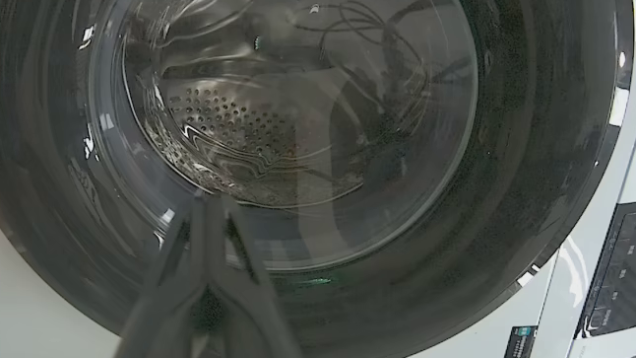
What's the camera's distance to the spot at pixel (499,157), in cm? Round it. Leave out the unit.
36
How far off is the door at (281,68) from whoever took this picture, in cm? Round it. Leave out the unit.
36
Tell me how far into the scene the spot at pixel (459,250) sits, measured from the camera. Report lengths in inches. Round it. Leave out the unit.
15
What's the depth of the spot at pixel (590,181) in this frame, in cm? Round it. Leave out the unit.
34
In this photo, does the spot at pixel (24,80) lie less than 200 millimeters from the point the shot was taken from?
nope
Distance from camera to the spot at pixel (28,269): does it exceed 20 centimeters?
yep
